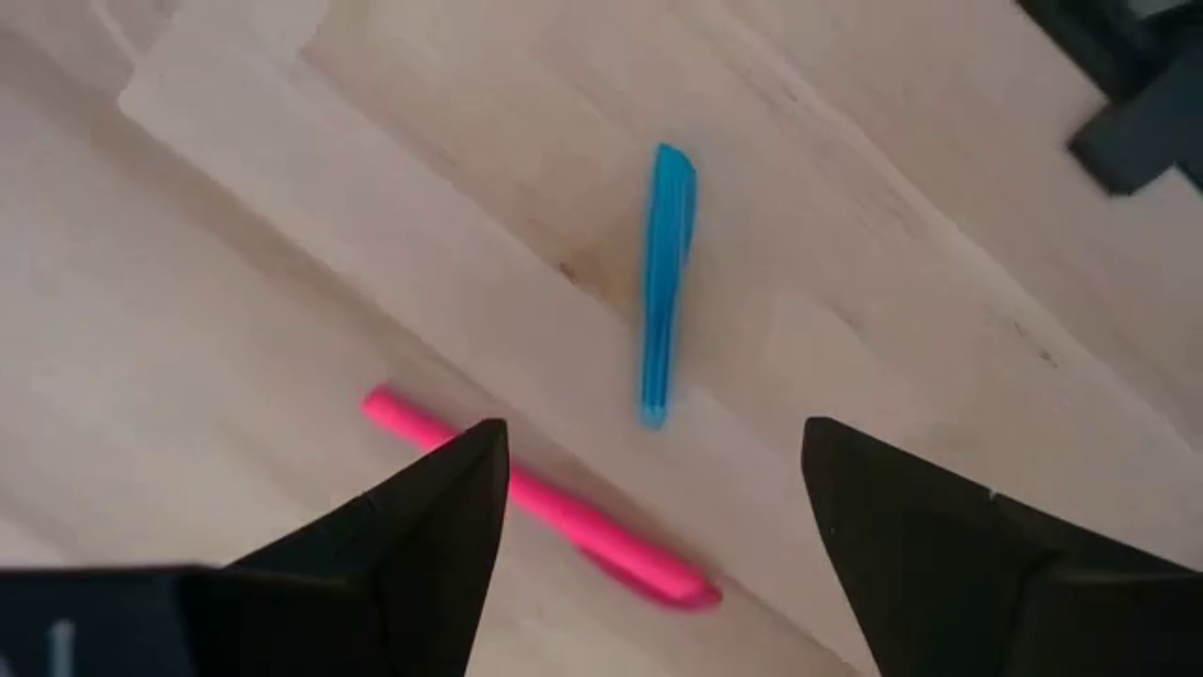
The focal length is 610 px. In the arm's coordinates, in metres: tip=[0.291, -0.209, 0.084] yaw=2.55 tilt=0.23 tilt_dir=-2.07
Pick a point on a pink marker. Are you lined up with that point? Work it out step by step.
Pink marker: at (547, 506)
Spot straight below the gripper: (645, 367)
Error right in the picture ~ -0.033 m
Error up in the picture ~ -0.048 m
Picture right, in the arm's axes = (cos(yaw), sin(yaw)) = (cos(2.55), sin(2.55)) = (-0.830, 0.558)
Picture up, in the arm's axes = (-sin(yaw), cos(yaw)) = (-0.558, -0.830)
Move = error right * picture right + error up * picture up = -0.033 * (-0.830, 0.558) + (-0.048) * (-0.558, -0.830) = (0.054, 0.021) m
Target = tip + move = (0.291, -0.209) + (0.054, 0.021) = (0.345, -0.188) m
Distance to move = sqrt(0.054**2 + 0.021**2) = 0.058 m
Lined up (within 0.02 m)? 0.058 >= 0.02, so no
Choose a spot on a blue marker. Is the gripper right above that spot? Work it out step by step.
Blue marker: at (664, 277)
Spot straight below the gripper: (645, 367)
Error right in the picture ~ 0.007 m
Error up in the picture ~ 0.030 m
Picture right, in the arm's axes = (cos(yaw), sin(yaw)) = (cos(2.55), sin(2.55)) = (-0.830, 0.558)
Picture up, in the arm's axes = (-sin(yaw), cos(yaw)) = (-0.558, -0.830)
Move = error right * picture right + error up * picture up = 0.007 * (-0.830, 0.558) + 0.030 * (-0.558, -0.830) = (-0.023, -0.021) m
Target = tip + move = (0.291, -0.209) + (-0.023, -0.021) = (0.268, -0.230) m
Distance to move = sqrt((-0.023)**2 + (-0.021)**2) = 0.031 m
Lined up (within 0.02 m)? 0.031 >= 0.02, so no
